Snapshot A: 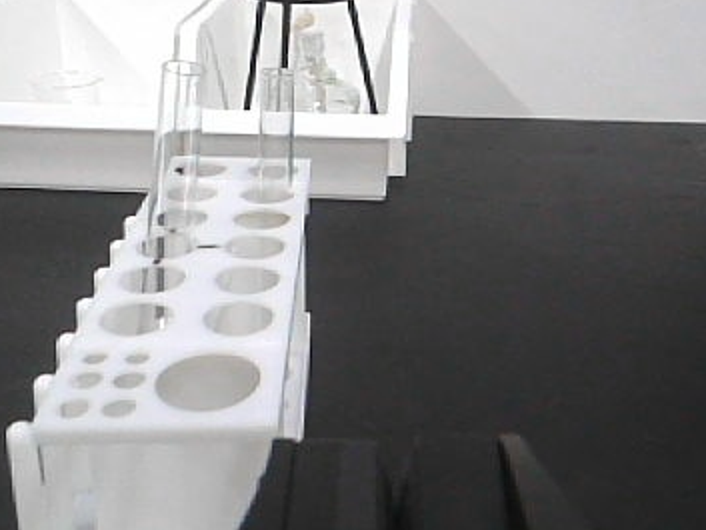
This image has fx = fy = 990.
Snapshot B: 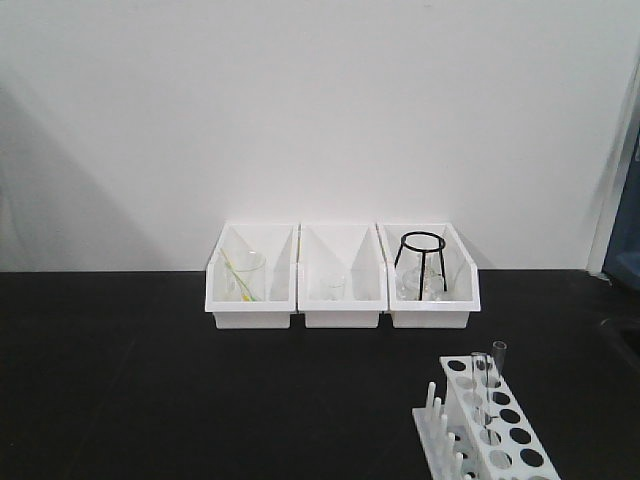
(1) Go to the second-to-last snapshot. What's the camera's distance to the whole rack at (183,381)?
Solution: 306 millimeters.
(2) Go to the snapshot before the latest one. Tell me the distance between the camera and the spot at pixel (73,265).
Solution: 583 millimeters.
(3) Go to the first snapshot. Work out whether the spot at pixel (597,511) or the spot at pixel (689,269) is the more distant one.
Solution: The spot at pixel (689,269).
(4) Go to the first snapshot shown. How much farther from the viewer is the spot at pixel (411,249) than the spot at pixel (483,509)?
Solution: 514 millimeters.
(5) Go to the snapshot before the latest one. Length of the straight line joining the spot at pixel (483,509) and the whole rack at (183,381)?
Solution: 218 millimeters.
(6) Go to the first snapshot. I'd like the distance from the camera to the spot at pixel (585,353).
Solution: 499 millimeters.
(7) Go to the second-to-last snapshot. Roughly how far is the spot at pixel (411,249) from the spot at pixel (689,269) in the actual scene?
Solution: 168 millimeters.
